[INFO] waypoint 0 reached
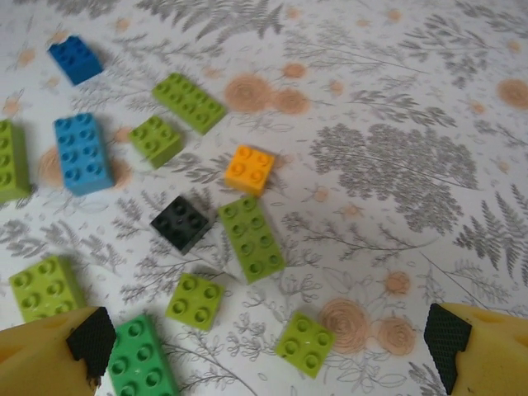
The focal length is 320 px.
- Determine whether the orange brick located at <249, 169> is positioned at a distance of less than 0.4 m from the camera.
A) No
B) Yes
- B
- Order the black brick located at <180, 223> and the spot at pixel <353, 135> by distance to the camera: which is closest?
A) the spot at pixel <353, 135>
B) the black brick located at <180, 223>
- B
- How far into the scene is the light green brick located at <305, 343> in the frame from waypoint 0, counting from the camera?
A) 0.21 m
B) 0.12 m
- A
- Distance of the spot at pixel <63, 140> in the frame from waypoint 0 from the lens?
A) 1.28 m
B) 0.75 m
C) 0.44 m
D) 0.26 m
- D
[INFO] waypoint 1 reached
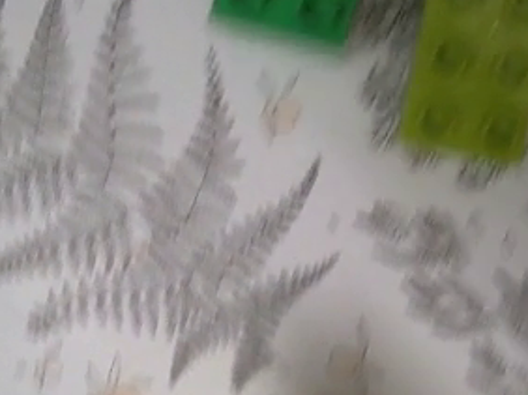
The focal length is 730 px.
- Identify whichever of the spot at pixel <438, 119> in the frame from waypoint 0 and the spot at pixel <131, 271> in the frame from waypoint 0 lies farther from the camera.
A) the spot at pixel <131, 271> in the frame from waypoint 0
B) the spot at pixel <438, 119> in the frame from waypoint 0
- B
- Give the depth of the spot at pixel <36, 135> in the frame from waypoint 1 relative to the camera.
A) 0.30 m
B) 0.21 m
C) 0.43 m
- B
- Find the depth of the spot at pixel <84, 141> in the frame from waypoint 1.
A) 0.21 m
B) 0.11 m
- A
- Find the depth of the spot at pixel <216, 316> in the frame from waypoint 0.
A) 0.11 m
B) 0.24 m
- B
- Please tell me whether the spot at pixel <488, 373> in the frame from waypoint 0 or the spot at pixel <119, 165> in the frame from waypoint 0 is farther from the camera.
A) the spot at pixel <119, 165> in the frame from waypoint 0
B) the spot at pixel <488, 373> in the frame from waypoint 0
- A
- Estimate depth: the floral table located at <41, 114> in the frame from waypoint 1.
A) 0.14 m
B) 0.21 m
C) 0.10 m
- B
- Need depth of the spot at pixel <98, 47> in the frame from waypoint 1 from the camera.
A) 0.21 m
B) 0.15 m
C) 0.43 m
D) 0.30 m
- A
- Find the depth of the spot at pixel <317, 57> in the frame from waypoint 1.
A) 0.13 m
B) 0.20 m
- B
